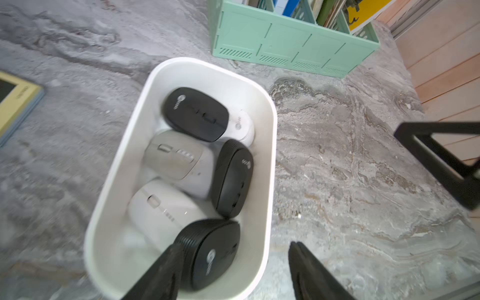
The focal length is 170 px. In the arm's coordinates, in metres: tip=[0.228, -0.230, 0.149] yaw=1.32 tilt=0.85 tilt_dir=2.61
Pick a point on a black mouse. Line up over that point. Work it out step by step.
Black mouse: pixel (215, 249)
Spot straight below the gripper: (211, 235)
Error right in the picture ≈ 0.006 m
Error up in the picture ≈ -0.013 m
Picture right, in the arm's axes = (cos(yaw), sin(yaw)) = (cos(1.32), sin(1.32)) = (0.248, 0.969)
Picture up, in the arm's axes = (-sin(yaw), cos(yaw)) = (-0.969, 0.248)
Move = error right × picture right + error up × picture up = 0.006 × (0.248, 0.969) + (-0.013) × (-0.969, 0.248) = (0.014, 0.003) m
Goal = tip + move = (0.228, -0.230) + (0.014, 0.003) = (0.242, -0.227) m
Distance to move = √(0.014² + 0.003²) = 0.014 m
Lined up before moving (within 0.02 m)? 0.014 < 0.02, so yes
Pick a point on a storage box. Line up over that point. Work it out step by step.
Storage box: pixel (271, 155)
Spot straight below the gripper: (211, 235)
Error right in the picture ≈ 0.070 m
Error up in the picture ≈ 0.082 m
Picture right, in the arm's axes = (cos(yaw), sin(yaw)) = (cos(1.32), sin(1.32)) = (0.248, 0.969)
Picture up, in the arm's axes = (-sin(yaw), cos(yaw)) = (-0.969, 0.248)
Move = error right × picture right + error up × picture up = 0.070 × (0.248, 0.969) + 0.082 × (-0.969, 0.248) = (-0.062, 0.088) m
Goal = tip + move = (0.228, -0.230) + (-0.062, 0.088) = (0.166, -0.142) m
Distance to move = √((-0.062)² + 0.088²) = 0.108 m
Lined up before moving (within 0.02 m)? 0.108 ≥ 0.02, so no
